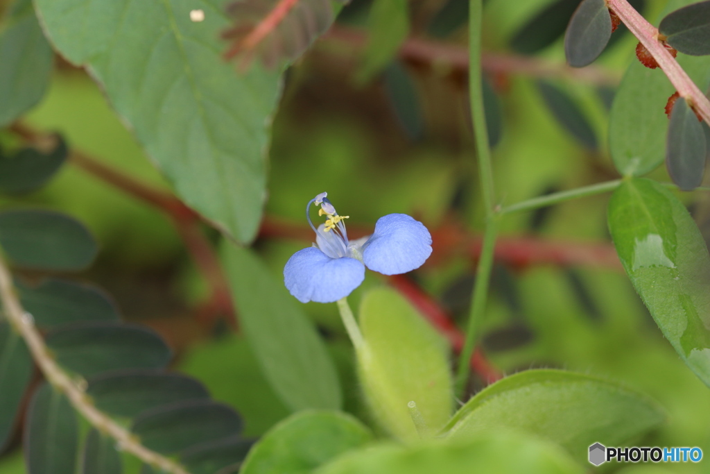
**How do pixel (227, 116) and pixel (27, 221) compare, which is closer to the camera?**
Pixel (227, 116).

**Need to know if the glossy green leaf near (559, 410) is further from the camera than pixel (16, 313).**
Nope.

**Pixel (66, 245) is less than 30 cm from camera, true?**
Yep.

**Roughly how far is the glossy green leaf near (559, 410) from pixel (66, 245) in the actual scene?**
Just about 6.7 cm.

